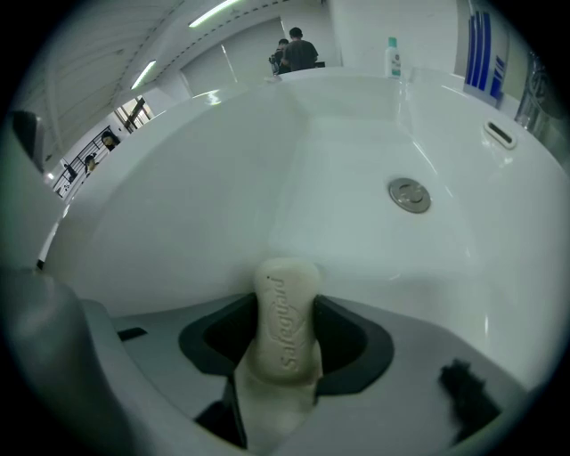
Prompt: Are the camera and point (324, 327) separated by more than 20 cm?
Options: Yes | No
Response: No

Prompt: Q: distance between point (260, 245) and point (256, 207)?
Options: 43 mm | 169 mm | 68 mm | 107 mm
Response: 43 mm

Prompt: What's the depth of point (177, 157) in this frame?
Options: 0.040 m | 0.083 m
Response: 0.083 m

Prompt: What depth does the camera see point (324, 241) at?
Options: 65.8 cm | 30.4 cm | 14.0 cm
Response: 14.0 cm

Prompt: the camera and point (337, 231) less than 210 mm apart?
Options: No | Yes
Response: Yes

